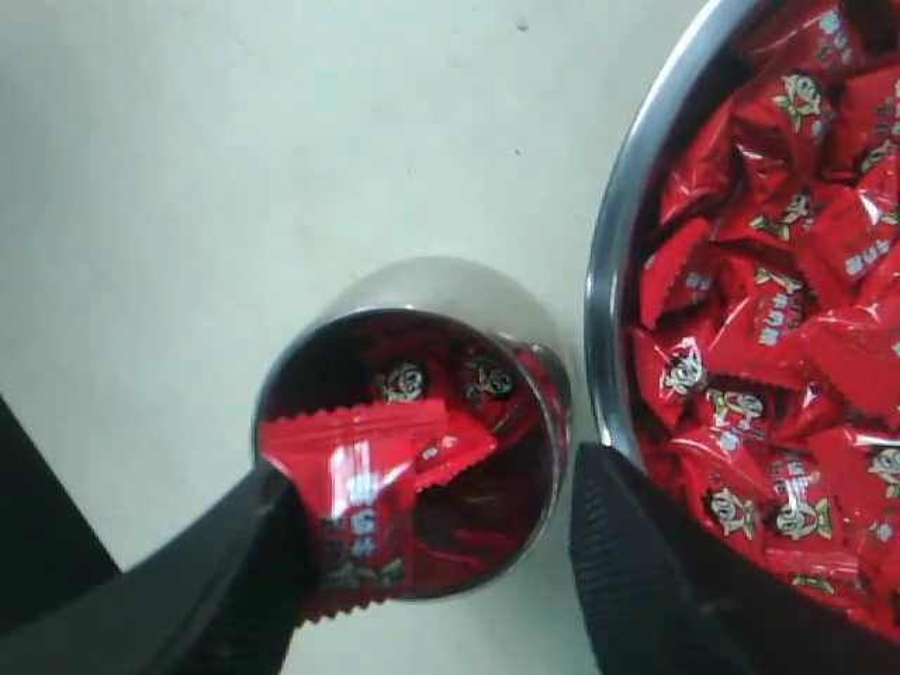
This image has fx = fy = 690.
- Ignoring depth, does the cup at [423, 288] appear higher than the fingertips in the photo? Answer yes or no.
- Yes.
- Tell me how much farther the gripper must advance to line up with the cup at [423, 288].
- I'd say 5.4 centimeters.
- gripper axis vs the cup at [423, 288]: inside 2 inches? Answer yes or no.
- Yes
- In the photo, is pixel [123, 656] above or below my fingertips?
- Pixel [123, 656] appears below the fingertips in the photo.
